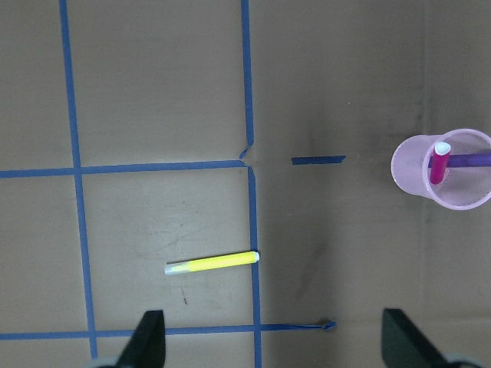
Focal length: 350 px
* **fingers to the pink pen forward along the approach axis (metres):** 0.220
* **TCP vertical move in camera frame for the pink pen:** up
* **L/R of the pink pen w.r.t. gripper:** right
